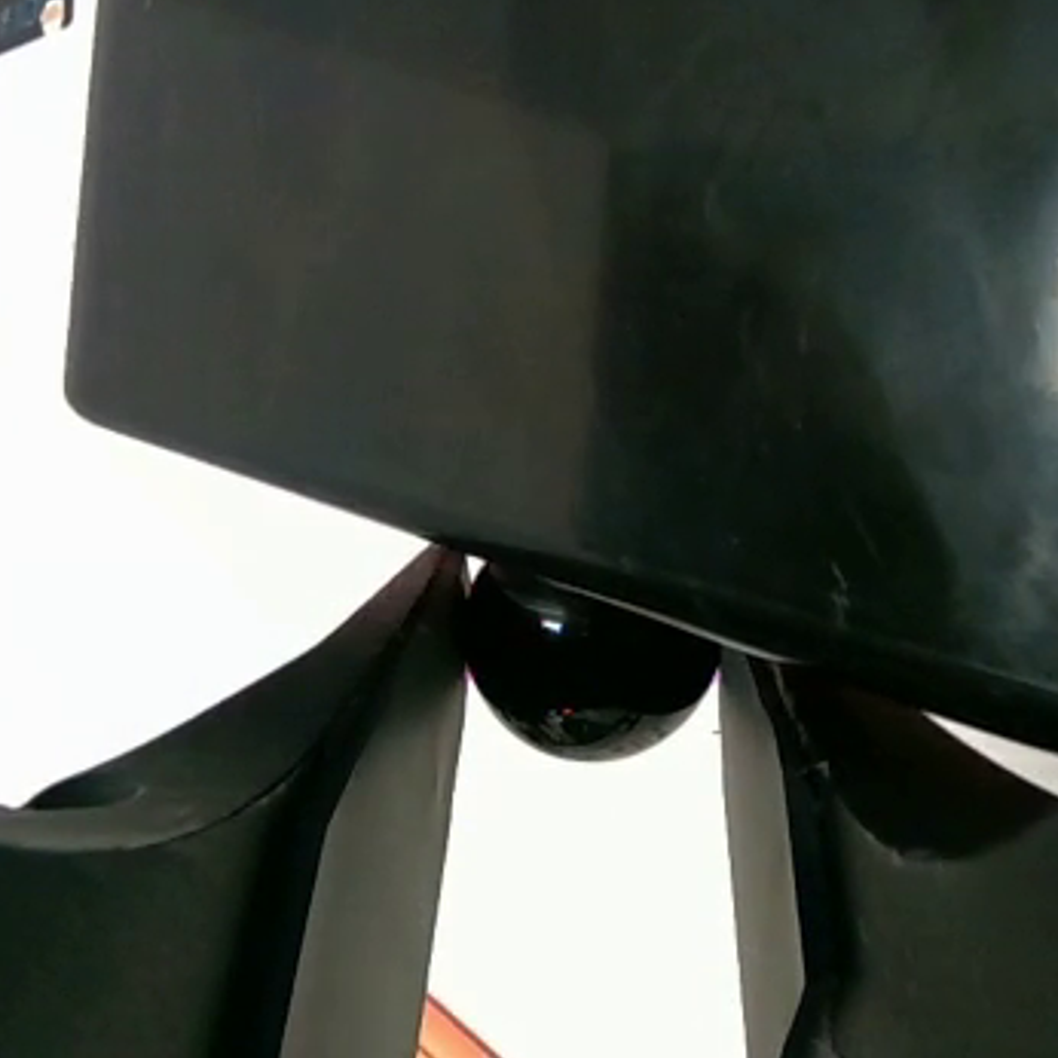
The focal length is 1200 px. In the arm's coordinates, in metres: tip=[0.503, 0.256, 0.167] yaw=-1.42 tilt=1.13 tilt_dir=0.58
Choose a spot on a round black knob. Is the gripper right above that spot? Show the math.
Round black knob: at (591, 680)
Going straight down, the gripper lands at: (598, 579)
Offset right in the picture ~ 0.009 m
Offset up in the picture ~ -0.010 m
Picture right, in the arm's axes = (cos(yaw), sin(yaw)) = (cos(-1.42), sin(-1.42)) = (0.150, -0.989)
Picture up, in the arm's axes = (-sin(yaw), cos(yaw)) = (0.989, 0.150)
Move = offset right * picture right + offset up * picture up = 0.009 * (0.150, -0.989) + (-0.010) * (0.989, 0.150) = (-0.009, -0.010) m
Goal = tip + move = (0.503, 0.256) + (-0.009, -0.010) = (0.494, 0.246) m
Distance to move = sqrt((-0.009)**2 + (-0.010)**2) = 0.013 m
Lined up (within 0.02 m)? 0.013 < 0.02, so yes
